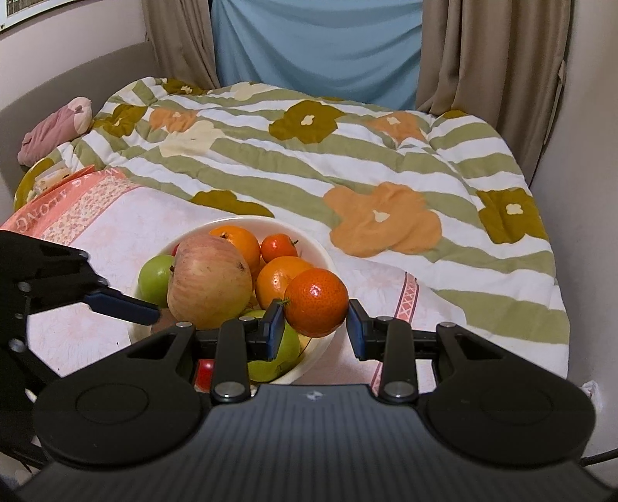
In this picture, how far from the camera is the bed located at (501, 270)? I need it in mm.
Roughly 481 mm.

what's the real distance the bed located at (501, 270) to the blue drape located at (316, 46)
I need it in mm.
That's roughly 1308 mm.

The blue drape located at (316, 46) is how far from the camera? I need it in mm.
It's roughly 1215 mm from the lens.

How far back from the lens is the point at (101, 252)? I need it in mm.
I'd estimate 316 mm.

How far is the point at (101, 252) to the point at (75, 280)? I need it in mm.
It comes to 238 mm.

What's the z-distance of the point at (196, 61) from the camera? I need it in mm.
The camera is 1298 mm from the point at (196, 61).

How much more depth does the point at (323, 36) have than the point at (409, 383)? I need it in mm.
Around 1112 mm deeper.

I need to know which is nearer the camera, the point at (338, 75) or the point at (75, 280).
The point at (75, 280), by the look of it.

